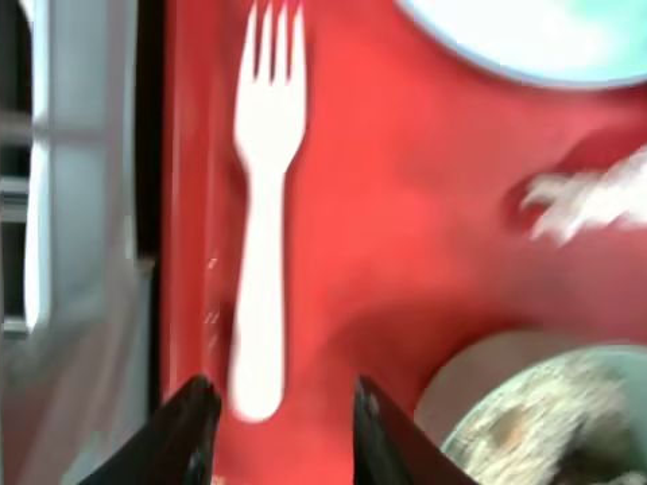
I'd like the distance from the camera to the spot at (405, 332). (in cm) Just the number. 19.3
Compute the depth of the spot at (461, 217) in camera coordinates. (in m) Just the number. 0.186
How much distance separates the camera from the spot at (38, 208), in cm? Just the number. 10.0
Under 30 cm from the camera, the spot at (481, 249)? yep
